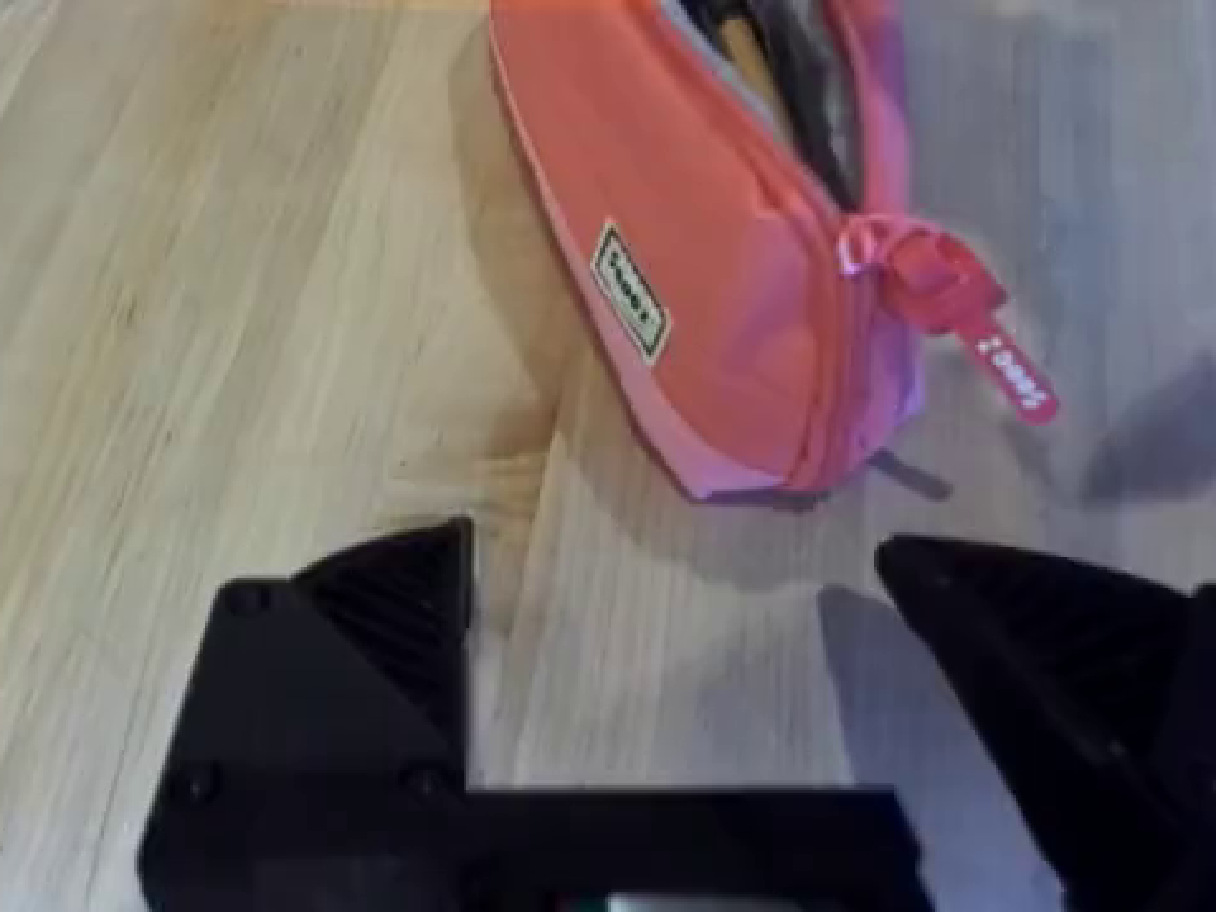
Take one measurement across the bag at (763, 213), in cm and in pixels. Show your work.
Actual span ≈ 8.6 cm
Edges: (580, 290), (907, 154)
Apparent span = √((907 − 580)² + (290 − 154)²) = 354 px
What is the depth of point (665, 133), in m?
0.216
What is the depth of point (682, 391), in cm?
23.6
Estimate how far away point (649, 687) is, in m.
0.248
